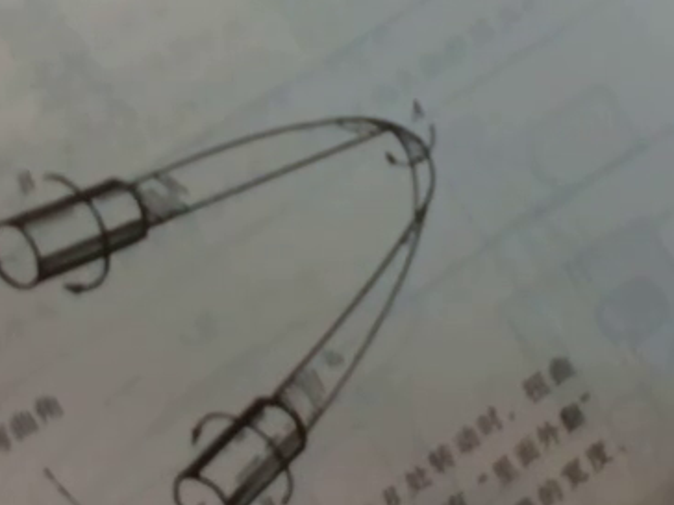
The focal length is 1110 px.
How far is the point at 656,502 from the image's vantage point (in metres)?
0.123

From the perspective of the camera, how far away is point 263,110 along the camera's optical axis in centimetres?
11.7

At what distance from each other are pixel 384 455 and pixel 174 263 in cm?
3.0

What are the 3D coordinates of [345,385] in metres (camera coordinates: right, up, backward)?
(0.001, -0.014, -0.117)

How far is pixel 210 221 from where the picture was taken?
11.5 centimetres

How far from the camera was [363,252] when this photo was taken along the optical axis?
0.118 m

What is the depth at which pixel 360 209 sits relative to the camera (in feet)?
0.388

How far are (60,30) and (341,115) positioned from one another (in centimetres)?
3.0

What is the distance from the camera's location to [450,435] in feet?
0.390

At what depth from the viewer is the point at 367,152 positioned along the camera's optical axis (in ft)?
0.389

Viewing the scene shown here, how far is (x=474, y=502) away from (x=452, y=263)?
2.5 cm

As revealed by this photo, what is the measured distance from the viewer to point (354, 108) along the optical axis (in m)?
0.119

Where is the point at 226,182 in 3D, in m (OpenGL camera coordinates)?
(-0.011, 0.007, -0.116)

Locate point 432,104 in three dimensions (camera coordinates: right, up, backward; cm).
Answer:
(1.0, 1.6, -12.0)

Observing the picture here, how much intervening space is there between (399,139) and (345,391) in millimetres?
27

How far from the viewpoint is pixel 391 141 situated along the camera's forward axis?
119 mm
